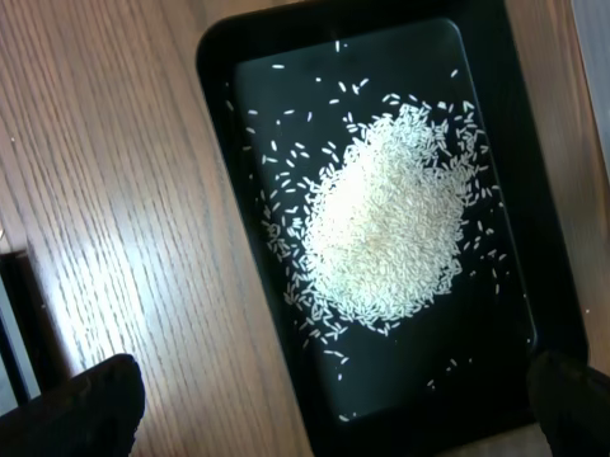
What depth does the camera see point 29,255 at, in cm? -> 26.0 cm
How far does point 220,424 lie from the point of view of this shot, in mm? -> 274 mm
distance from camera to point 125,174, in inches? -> 10.4 in
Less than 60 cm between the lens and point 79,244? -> Yes
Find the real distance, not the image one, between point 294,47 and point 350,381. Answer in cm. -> 22.3 cm
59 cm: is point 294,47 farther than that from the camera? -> No
